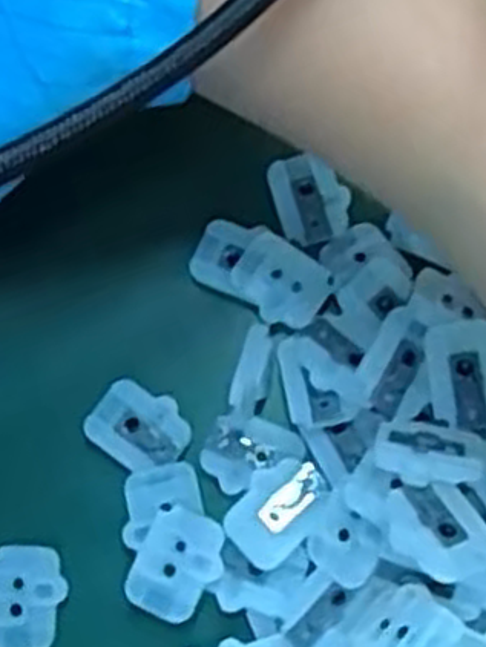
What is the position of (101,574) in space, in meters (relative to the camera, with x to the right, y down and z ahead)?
(-0.030, 0.054, 0.244)

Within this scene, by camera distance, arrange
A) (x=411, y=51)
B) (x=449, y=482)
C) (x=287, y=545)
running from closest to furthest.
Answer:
(x=411, y=51)
(x=449, y=482)
(x=287, y=545)

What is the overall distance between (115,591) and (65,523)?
0.061 ft

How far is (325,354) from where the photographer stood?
0.764ft

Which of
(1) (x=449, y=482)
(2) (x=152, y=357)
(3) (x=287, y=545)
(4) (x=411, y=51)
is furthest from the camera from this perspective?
(2) (x=152, y=357)

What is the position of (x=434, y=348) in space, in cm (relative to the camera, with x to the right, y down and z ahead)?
(4.0, 0.5, 22.3)

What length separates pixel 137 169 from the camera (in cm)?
26.2

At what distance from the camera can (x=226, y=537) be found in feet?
0.77

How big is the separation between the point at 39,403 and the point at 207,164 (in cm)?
6.8

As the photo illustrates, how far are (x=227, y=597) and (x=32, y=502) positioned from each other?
5.0cm

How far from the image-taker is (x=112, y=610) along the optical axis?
0.795 ft

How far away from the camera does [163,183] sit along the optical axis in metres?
0.26

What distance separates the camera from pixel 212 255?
0.25 m

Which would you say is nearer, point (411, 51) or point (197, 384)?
point (411, 51)

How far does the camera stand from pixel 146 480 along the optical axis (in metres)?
0.24

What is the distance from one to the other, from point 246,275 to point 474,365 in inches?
2.28

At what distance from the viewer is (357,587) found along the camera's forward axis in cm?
22.5

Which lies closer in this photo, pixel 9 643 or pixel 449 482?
pixel 449 482

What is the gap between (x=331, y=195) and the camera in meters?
0.25

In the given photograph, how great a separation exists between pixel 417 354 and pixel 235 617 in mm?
68

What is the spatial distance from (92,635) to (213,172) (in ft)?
0.35

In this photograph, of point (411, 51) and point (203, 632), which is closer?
point (411, 51)

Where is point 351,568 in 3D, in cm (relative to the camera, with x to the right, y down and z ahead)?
(2.3, 5.0, 22.5)
